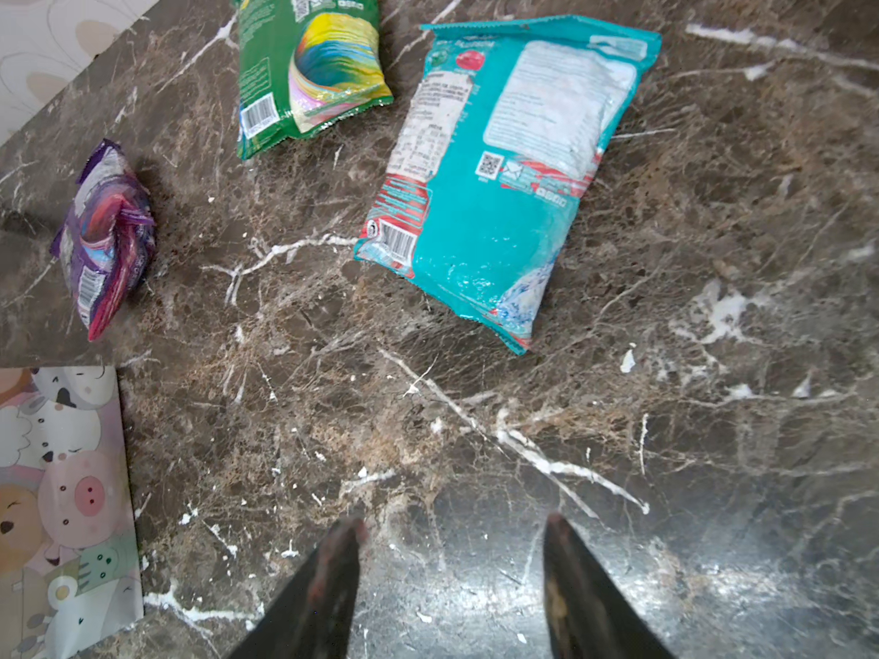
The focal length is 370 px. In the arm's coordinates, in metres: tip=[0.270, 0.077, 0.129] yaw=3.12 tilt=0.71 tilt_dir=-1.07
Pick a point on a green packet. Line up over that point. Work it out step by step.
Green packet: pixel (309, 74)
Where the gripper would land: (532, 450)
Offset right in the picture ≈ -0.134 m
Offset up in the picture ≈ 0.229 m
Picture right, in the arm's axes = (cos(yaw), sin(yaw)) = (cos(3.12), sin(3.12)) = (-1.000, 0.022)
Picture up, in the arm's axes = (-sin(yaw), cos(yaw)) = (-0.022, -1.000)
Move = offset right · picture right + offset up · picture up = -0.134 · (-1.000, 0.022) + 0.229 · (-0.022, -1.000) = (0.129, -0.232) m
Target = tip + move = (0.270, 0.077) + (0.129, -0.232) = (0.399, -0.155) m
Length of the move = √(0.129² + (-0.232)²) = 0.265 m
Lined up before moving (within 0.02 m)? 0.265 ≥ 0.02, so no
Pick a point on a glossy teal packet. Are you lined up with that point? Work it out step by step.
Glossy teal packet: pixel (525, 90)
Where the gripper would land: (532, 450)
Offset right in the picture ≈ 0.010 m
Offset up in the picture ≈ 0.175 m
Picture right, in the arm's axes = (cos(yaw), sin(yaw)) = (cos(3.12), sin(3.12)) = (-1.000, 0.022)
Picture up, in the arm's axes = (-sin(yaw), cos(yaw)) = (-0.022, -1.000)
Move = offset right · picture right + offset up · picture up = 0.010 · (-1.000, 0.022) + 0.175 · (-0.022, -1.000) = (-0.014, -0.175) m
Target = tip + move = (0.270, 0.077) + (-0.014, -0.175) = (0.256, -0.098) m
Length of the move = √((-0.014)² + (-0.175)²) = 0.176 m
Lined up (within 0.02 m)? 0.176 ≥ 0.02, so no
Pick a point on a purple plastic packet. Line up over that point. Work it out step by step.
Purple plastic packet: pixel (104, 241)
Where the gripper would land: (532, 450)
Offset right in the picture ≈ -0.335 m
Offset up in the picture ≈ 0.145 m
Picture right, in the arm's axes = (cos(yaw), sin(yaw)) = (cos(3.12), sin(3.12)) = (-1.000, 0.022)
Picture up, in the arm's axes = (-sin(yaw), cos(yaw)) = (-0.022, -1.000)
Move = offset right · picture right + offset up · picture up = -0.335 · (-1.000, 0.022) + 0.145 · (-0.022, -1.000) = (0.332, -0.152) m
Target = tip + move = (0.270, 0.077) + (0.332, -0.152) = (0.602, -0.075) m
Length of the move = √(0.332² + (-0.152)²) = 0.365 m
Lined up before moving (within 0.02 m)? 0.365 ≥ 0.02, so no
